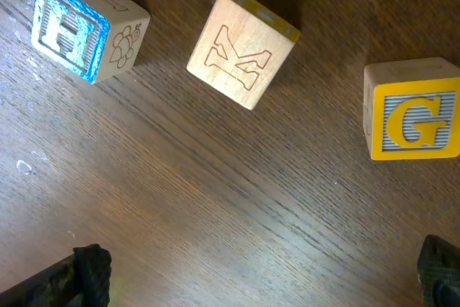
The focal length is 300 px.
Would someone who claims the cube near <416, 90> lies right of the image centre be mistaken?
A) no
B) yes
Answer:
A) no
Is the x-value of the block near <248, 39> larger than that of the cube near <416, 90> in the image?
A) yes
B) no
Answer:
B) no
If the photo were flipped upside down, which of the block near <248, 39> or the cube near <416, 90> would end up nearer the top edge?
A) the cube
B) the block
Answer:
A) the cube
